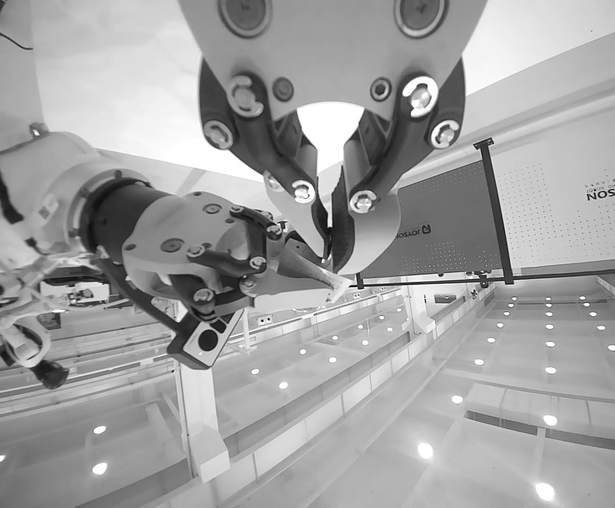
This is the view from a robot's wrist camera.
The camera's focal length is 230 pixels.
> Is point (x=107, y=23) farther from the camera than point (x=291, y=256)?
yes
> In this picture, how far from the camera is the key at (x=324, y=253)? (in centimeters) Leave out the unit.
13.3
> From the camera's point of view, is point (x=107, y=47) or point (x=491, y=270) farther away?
point (x=491, y=270)
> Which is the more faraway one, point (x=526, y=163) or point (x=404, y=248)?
point (x=404, y=248)
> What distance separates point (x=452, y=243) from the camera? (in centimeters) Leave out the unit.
203.1
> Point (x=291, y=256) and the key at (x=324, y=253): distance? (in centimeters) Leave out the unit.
2.2
